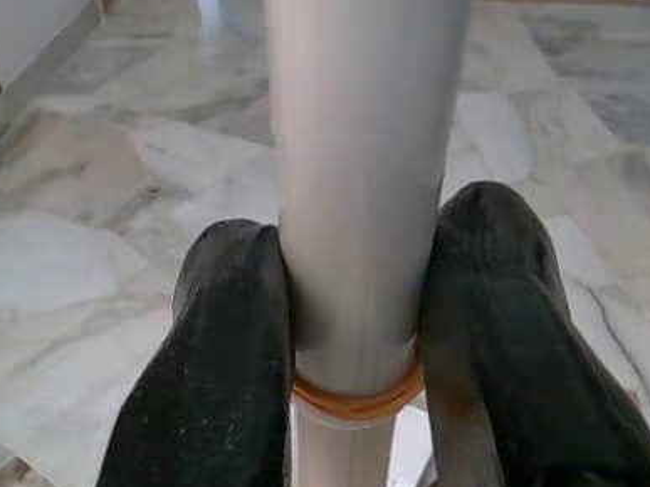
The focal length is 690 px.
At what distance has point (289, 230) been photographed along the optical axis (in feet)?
0.276

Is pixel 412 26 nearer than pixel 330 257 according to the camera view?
Yes

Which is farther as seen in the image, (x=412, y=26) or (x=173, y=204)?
(x=173, y=204)

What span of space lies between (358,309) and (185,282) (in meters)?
0.022

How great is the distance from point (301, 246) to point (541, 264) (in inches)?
1.19

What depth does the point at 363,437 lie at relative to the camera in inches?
4.62

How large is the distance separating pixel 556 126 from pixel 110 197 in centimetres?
94.7

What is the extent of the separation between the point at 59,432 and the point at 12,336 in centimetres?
21.1

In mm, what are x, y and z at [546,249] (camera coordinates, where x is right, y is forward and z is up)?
(29, 91, -1)

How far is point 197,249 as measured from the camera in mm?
89

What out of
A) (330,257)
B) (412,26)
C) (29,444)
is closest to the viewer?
(412,26)

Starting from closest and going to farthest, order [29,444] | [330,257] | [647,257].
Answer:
1. [330,257]
2. [29,444]
3. [647,257]

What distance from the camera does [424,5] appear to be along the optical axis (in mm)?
62

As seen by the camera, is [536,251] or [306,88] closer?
[306,88]

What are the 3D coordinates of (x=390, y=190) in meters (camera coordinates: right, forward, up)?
(0.007, 0.075, 0.006)

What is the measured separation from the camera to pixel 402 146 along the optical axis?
7.1 centimetres

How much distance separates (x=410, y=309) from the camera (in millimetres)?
93

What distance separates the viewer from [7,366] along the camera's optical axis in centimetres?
102.9

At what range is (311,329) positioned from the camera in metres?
0.093

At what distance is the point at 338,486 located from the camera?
127 millimetres

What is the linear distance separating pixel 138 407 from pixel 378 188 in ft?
0.109

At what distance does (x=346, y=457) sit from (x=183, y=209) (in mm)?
1213

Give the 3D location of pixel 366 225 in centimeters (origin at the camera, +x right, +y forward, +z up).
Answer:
(0.5, 7.8, 0.2)
